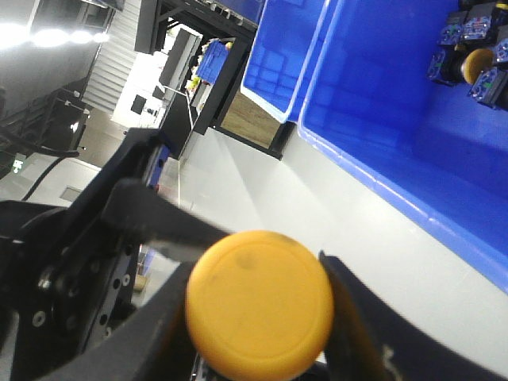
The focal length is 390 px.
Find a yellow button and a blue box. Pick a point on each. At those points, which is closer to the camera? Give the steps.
Yellow button: at (259, 303), depth: about 9.8 cm
Blue box: at (417, 140), depth: about 51.2 cm
Compare the depths: 9.8 < 51.2
Answer: yellow button
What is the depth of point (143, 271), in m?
0.285
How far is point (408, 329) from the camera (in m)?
0.076
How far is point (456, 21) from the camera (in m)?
0.449
